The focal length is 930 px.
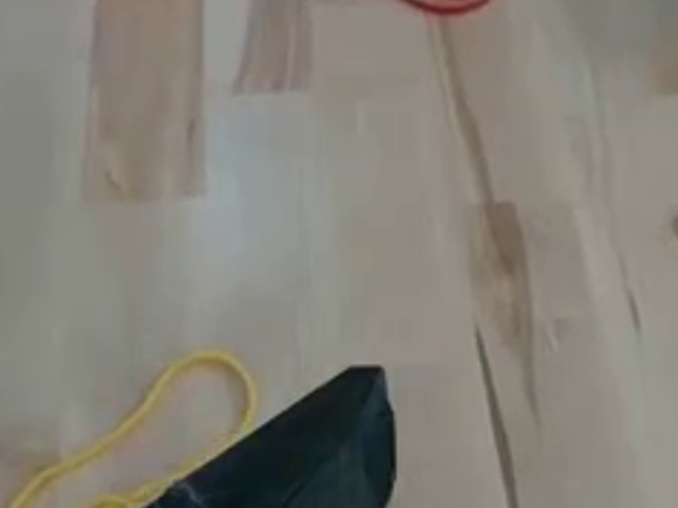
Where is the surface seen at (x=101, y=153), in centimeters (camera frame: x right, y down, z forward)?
(-8.4, -3.7, 36.3)

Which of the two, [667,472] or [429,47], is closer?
[667,472]

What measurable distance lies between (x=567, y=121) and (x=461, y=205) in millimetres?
60

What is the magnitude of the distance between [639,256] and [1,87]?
0.249 meters

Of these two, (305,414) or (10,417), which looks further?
(10,417)

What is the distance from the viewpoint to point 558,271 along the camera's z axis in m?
0.324

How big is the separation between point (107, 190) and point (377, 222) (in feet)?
0.317

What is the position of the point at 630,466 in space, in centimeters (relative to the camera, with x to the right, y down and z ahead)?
(9.1, 6.7, 28.2)

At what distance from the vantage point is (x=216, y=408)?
303 mm

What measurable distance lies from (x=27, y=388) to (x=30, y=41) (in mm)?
155

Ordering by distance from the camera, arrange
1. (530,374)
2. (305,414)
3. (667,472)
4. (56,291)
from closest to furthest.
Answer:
(305,414)
(667,472)
(530,374)
(56,291)

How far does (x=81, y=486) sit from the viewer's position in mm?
292

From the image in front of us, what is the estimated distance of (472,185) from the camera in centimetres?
34.7

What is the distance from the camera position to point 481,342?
31.0 cm

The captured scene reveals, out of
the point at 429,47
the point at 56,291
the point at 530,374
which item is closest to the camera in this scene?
the point at 530,374

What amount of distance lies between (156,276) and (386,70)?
12.5cm

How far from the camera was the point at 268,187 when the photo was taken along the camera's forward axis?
0.351 metres

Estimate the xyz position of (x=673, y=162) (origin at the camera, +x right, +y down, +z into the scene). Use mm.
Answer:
(130, -36, 349)

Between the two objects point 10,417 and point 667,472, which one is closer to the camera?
point 667,472

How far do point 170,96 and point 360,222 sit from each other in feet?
0.312

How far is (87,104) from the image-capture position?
1.238 feet

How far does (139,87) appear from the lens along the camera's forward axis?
38.1 centimetres

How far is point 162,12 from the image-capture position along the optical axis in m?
0.405
